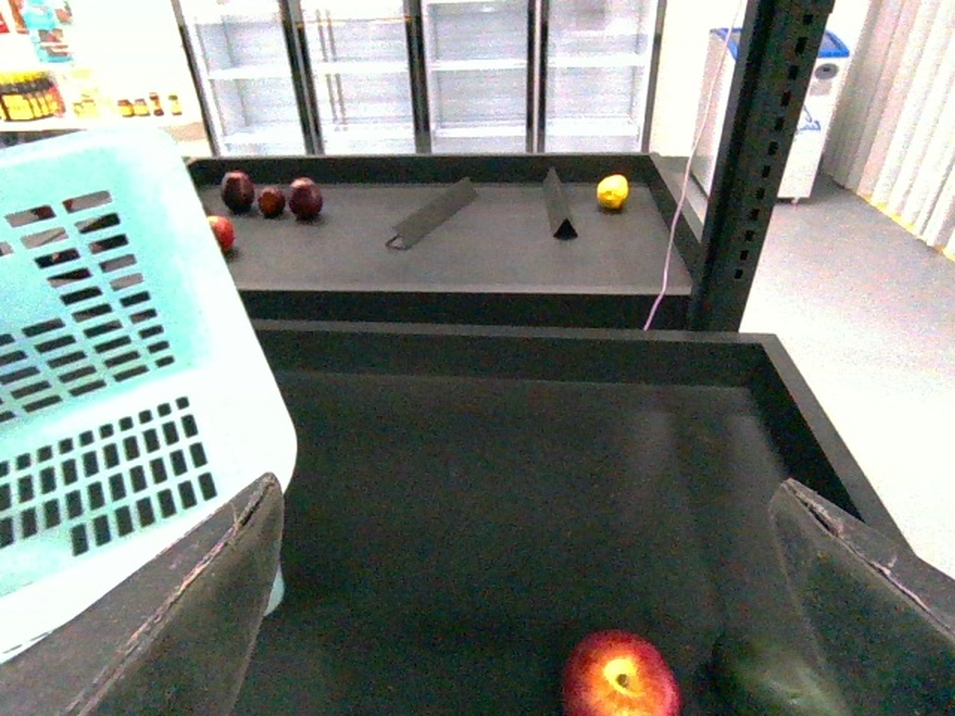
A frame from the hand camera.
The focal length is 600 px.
Should someone behind the camera, looking the same way, grab the basket at (143, 410) with their right or left hand to avoid reaching across their body?
Left
If only the apple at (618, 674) can be moved, which way, left or right, should it go in the camera image to line up with the gripper?
Left
When packing items in order from the camera's right side to its left side, would the gripper be packed after the apple?
Yes
